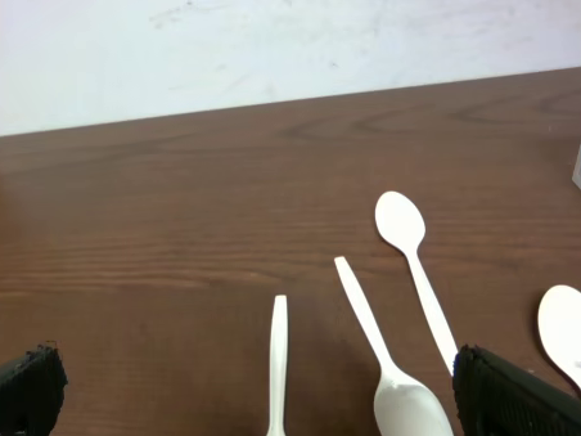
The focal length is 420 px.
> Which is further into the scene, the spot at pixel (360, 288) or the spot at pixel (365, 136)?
The spot at pixel (365, 136).
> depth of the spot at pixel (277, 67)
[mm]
553mm.
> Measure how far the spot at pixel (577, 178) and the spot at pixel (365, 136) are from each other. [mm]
205mm.
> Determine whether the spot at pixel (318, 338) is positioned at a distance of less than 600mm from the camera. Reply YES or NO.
YES.
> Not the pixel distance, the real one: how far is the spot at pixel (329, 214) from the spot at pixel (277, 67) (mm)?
262mm.
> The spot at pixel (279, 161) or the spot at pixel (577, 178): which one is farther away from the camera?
The spot at pixel (279, 161).
